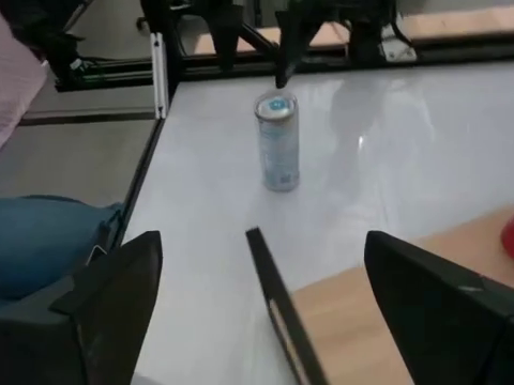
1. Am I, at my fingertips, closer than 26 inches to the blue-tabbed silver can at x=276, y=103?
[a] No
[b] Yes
[b]
